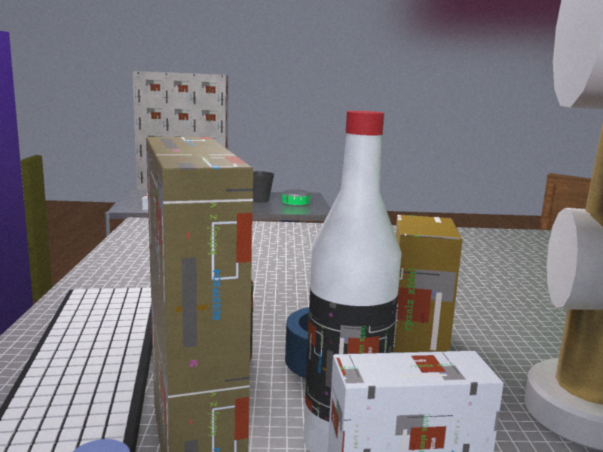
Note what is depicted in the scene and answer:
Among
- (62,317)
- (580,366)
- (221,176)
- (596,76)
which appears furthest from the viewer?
(62,317)

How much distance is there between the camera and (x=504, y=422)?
1.886ft

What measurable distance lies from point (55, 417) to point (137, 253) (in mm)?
542

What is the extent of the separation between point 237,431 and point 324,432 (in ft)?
0.356

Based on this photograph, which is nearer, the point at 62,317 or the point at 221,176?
the point at 221,176

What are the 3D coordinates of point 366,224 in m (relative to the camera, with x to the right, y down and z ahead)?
(0.052, -0.001, 0.460)

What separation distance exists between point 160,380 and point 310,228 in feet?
2.655

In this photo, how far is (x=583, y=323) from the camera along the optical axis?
54.6 centimetres

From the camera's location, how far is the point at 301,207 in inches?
66.06

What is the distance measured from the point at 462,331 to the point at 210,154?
497 millimetres

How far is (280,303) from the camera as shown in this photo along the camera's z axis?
0.849m

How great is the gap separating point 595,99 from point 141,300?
639mm

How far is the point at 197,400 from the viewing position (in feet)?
1.329

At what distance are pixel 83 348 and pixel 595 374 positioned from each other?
538 mm

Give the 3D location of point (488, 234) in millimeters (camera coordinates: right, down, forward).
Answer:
(410, 19, 1269)

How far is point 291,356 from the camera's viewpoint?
0.655 metres

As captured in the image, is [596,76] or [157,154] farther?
[157,154]

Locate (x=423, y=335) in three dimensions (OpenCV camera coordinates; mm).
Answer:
(142, 128, 672)

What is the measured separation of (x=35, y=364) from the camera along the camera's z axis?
617 mm

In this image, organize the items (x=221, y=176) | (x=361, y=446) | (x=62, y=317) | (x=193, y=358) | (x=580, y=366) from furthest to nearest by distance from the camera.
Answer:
(x=62, y=317) → (x=580, y=366) → (x=193, y=358) → (x=221, y=176) → (x=361, y=446)

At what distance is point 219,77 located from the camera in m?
2.385

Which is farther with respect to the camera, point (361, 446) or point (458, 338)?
point (458, 338)

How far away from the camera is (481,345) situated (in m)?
0.740
